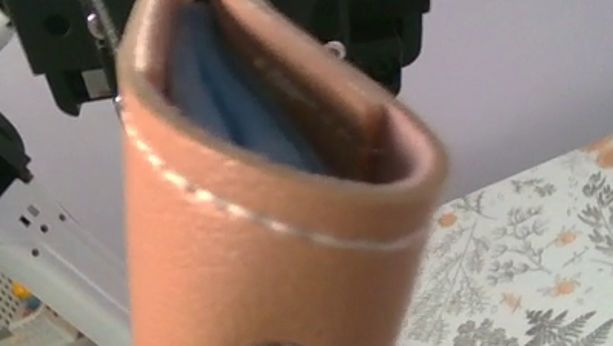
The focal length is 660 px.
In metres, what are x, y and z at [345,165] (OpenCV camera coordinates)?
(0.003, -0.001, 0.064)

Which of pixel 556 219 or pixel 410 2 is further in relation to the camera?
pixel 556 219

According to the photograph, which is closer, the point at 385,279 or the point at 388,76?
the point at 385,279

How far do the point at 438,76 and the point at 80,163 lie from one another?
431mm

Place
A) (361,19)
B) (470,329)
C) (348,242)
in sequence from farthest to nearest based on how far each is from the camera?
(470,329)
(361,19)
(348,242)

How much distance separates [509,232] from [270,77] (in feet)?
2.06

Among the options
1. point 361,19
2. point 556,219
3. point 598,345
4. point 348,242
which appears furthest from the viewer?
point 556,219

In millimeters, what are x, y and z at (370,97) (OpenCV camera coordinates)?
(6, -7, 61)

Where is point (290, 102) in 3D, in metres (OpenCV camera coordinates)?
(-0.002, -0.007, 0.065)

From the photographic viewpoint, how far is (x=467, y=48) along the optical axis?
688 millimetres

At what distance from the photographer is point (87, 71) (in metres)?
0.18

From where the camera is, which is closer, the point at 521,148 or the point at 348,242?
the point at 348,242

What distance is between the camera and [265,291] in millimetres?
51

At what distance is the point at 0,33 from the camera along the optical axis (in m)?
0.28

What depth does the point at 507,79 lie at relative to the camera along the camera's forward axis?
27.76 inches

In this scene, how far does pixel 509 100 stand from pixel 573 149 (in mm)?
96

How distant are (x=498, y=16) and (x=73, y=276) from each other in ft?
1.53

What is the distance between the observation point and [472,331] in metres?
0.59

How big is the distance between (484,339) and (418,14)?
454 mm

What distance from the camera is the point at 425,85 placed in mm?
710

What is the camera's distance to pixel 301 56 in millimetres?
65

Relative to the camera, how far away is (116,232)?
0.85 metres
